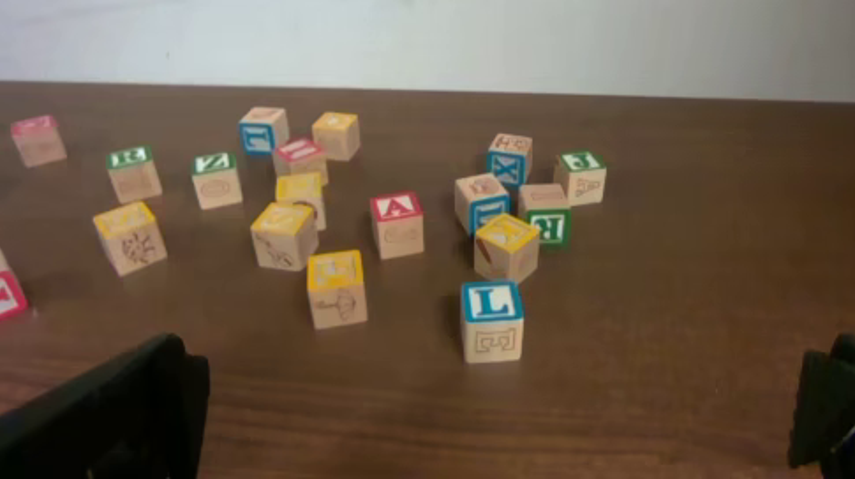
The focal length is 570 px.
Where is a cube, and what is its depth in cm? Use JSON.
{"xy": [489, 300], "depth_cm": 30.2}
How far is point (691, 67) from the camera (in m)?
0.612
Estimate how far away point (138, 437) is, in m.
0.077
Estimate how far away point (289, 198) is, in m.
0.387
